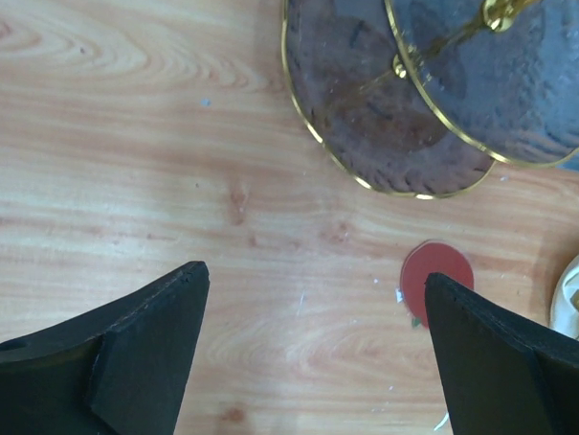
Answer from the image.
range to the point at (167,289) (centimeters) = 11.4
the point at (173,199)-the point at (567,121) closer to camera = point at (567,121)
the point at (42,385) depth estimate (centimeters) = 6.4
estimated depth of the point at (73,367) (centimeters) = 7.1
